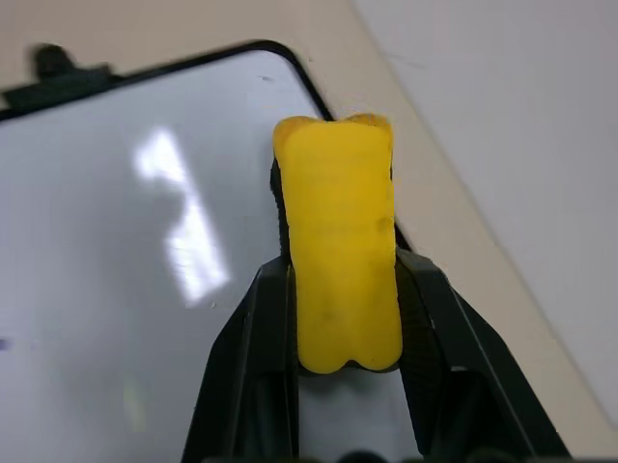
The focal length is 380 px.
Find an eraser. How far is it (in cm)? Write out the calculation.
Position in the image: (340, 280)
Edge pixels: (332, 122), (343, 366)
Size in the image = sqrt((343 - 332)^2 + (366 - 122)^2) = 244 px
Physical size: about 6.1 cm
Distance from the camera = focal length * physical size / size in the image = 380 * 6.1 / 244 = 9.5 cm
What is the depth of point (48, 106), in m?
0.11
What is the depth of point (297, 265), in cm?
9.0
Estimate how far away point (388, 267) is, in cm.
9.1
